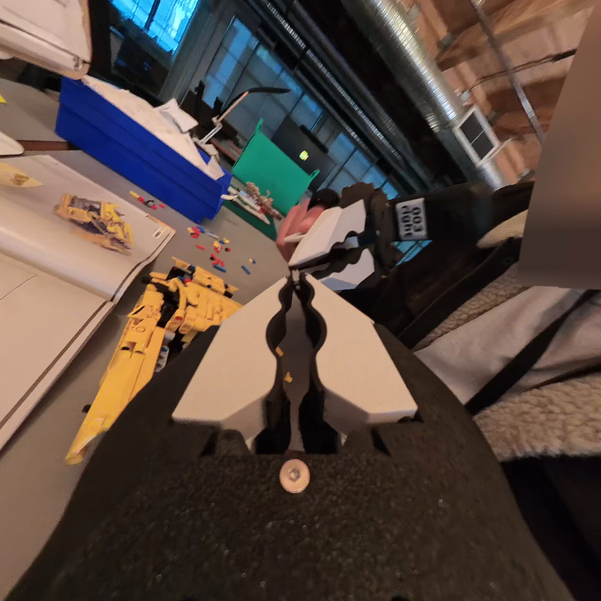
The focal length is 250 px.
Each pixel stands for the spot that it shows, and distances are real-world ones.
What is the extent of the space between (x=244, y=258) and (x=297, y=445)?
16.40 inches

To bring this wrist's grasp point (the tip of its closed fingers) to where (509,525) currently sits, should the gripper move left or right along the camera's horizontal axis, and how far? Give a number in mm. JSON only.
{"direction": "right", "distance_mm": 39}

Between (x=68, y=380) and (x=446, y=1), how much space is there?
16.026ft

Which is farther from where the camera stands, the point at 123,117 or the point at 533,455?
the point at 123,117

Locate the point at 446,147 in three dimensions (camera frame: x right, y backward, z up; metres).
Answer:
(2.127, -3.665, 2.218)

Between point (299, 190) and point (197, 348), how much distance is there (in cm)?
151.5

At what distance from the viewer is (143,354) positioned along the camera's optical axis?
0.18 m

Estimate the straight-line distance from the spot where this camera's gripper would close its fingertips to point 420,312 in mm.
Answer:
273

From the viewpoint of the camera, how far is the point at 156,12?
467.0 cm

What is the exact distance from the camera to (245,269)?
1.731ft

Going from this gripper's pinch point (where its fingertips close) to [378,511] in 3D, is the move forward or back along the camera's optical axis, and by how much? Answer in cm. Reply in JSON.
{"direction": "back", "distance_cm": 10.8}

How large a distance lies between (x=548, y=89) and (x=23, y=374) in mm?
4813

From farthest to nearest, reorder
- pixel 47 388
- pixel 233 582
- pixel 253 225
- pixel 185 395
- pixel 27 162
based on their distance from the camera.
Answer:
1. pixel 253 225
2. pixel 27 162
3. pixel 47 388
4. pixel 185 395
5. pixel 233 582

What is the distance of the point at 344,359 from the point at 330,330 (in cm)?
1.5

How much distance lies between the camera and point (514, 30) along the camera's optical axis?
90.17 inches

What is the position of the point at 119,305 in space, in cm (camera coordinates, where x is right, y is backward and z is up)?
(-18.4, -25.7, -0.5)

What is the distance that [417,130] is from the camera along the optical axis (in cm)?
468.5

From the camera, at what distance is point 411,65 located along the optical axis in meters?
2.93

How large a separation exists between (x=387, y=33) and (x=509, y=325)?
3.97 meters

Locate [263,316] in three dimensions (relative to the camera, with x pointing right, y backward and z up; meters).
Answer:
(-0.015, -0.099, -0.006)

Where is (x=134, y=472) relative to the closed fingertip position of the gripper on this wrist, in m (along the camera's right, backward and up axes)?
(-0.035, 0.099, -0.051)

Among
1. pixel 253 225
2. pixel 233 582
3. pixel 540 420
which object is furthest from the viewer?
pixel 253 225

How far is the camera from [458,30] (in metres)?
3.14

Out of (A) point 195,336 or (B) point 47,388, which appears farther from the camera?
(A) point 195,336

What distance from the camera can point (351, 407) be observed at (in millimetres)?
67

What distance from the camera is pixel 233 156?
8.263 feet

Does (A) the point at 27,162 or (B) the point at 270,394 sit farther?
(A) the point at 27,162
